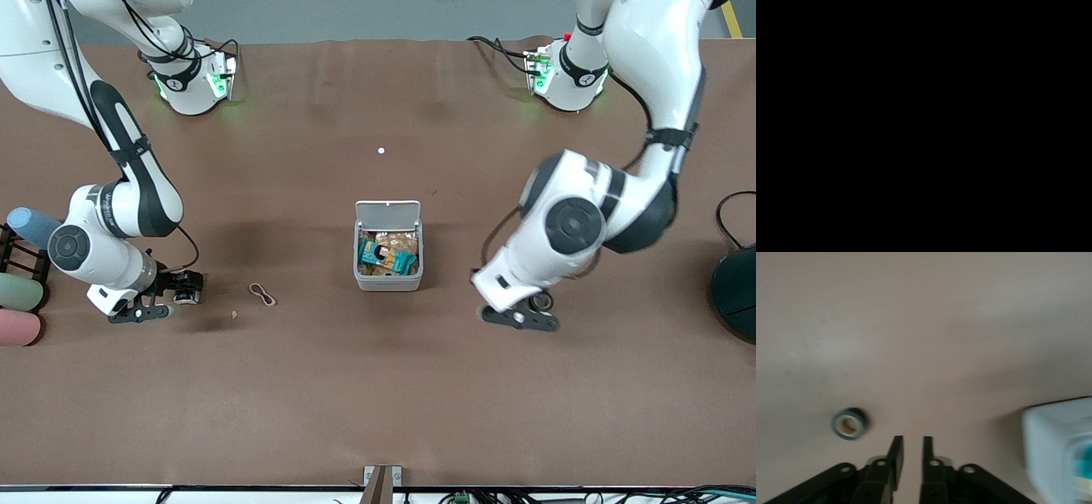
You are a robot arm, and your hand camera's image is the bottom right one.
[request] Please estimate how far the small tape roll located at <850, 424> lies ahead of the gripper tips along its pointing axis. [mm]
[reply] 176
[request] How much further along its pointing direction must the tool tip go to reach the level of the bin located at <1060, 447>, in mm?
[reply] 73
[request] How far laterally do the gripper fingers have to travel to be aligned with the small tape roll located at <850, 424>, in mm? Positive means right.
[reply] -117
